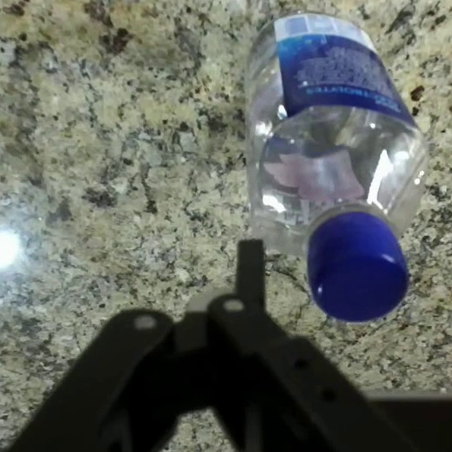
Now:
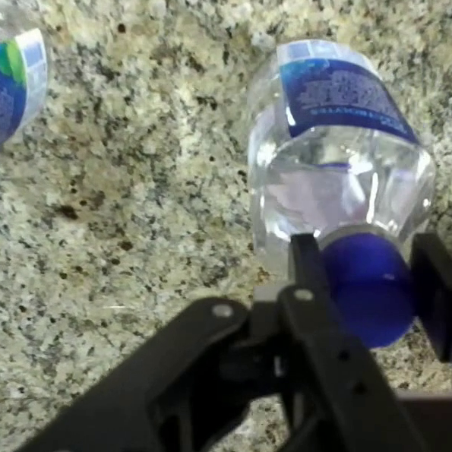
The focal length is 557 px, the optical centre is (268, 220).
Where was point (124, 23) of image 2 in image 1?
out of view
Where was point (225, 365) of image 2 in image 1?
on the gripper
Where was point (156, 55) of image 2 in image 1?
out of view
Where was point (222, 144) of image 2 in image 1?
out of view
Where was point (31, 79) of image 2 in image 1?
out of view
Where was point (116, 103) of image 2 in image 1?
out of view
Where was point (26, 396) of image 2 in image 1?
out of view
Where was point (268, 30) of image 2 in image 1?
out of view
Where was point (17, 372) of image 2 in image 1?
out of view
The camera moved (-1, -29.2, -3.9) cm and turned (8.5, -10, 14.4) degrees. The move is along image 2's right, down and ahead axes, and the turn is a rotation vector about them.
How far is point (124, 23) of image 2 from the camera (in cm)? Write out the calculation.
Match in image 1: out of view, so can't triangulate
Estimated depth ≈ 30.3 cm
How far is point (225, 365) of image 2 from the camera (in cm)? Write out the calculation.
Match in image 1: it moves with the camera, so can't triangulate
Estimated depth ≈ 11.5 cm
